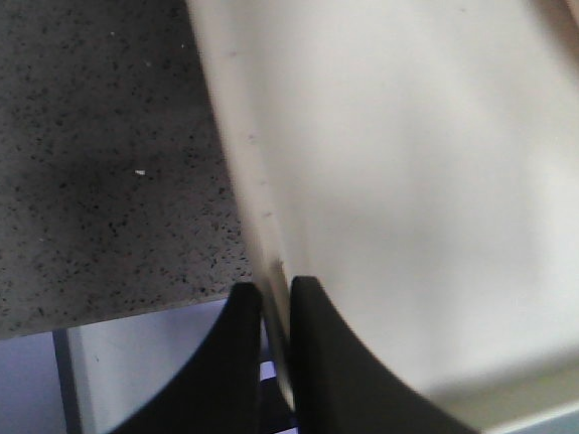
[INFO] measured depth of the tray at 416,168: 13.8 centimetres
[INFO] extra depth of the point at 60,47 over the point at 446,222: 7.6 centimetres
[INFO] the point at 149,299 range from camera: 22.1 centimetres
[INFO] front-most of the point at 48,208, the point at 416,282: the point at 416,282
[INFO] 3D distance between the tray at 416,168 and the point at 60,47: 17.0 centimetres
